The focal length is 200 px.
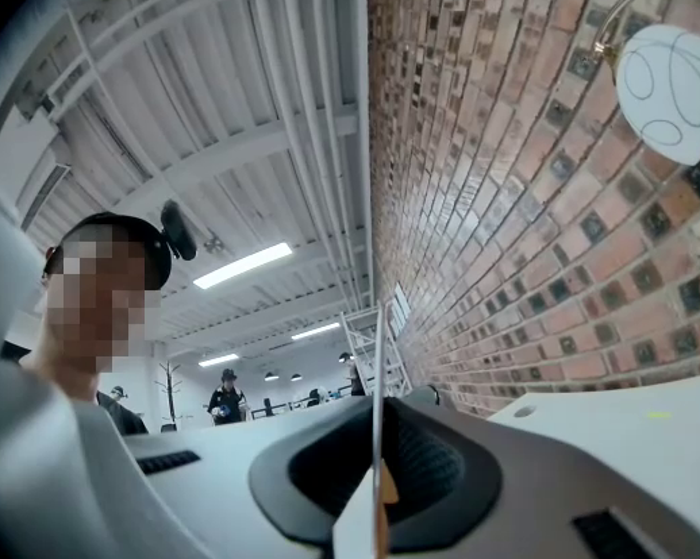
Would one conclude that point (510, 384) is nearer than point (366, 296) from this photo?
Yes

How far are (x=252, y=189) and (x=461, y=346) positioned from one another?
2.352 meters

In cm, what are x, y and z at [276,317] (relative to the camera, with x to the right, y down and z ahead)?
(-156.7, 79.8, 422.0)

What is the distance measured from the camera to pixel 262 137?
56.71 inches

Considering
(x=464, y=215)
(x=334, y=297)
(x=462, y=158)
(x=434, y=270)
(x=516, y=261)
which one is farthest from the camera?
(x=334, y=297)

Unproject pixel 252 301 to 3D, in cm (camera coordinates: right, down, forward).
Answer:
(-195.9, 42.7, 393.8)

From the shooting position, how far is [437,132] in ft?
1.864

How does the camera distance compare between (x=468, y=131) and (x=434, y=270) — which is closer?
(x=468, y=131)

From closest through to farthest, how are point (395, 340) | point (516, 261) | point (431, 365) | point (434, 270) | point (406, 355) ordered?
1. point (516, 261)
2. point (434, 270)
3. point (431, 365)
4. point (406, 355)
5. point (395, 340)

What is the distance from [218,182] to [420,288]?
215.3cm

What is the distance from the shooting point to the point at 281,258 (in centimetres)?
302.9

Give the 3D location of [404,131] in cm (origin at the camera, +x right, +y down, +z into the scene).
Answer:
(22.3, -66.7, 78.1)

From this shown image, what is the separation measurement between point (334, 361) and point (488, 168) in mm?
4785

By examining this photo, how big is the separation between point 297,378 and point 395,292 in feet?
12.560

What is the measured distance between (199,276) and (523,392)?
2772mm

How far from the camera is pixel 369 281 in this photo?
389.9cm

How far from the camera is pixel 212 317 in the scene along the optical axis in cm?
397.9

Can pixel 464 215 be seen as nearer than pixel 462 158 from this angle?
No

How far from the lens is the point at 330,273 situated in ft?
12.742

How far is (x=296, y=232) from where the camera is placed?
109.76 inches

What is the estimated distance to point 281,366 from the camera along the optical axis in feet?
15.393

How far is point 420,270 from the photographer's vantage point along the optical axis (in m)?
1.105

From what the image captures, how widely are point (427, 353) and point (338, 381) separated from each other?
364.6cm
